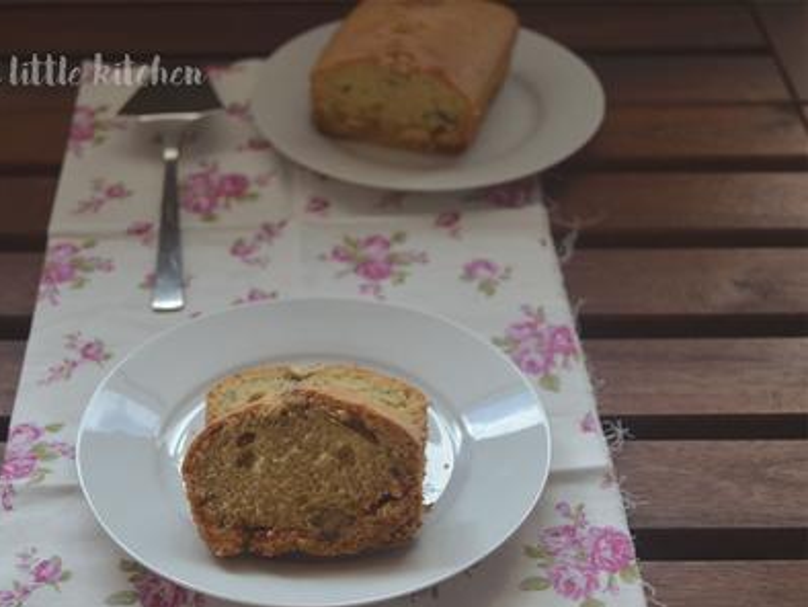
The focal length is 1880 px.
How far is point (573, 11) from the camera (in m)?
1.17
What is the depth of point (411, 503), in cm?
76.7
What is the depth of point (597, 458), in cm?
83.8
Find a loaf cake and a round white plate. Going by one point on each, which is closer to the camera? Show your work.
Loaf cake: at (308, 462), depth ≈ 76.6 cm
Round white plate: at (316, 329), depth ≈ 87.2 cm
Comparison: 76.6 < 87.2
Closer to the camera: loaf cake
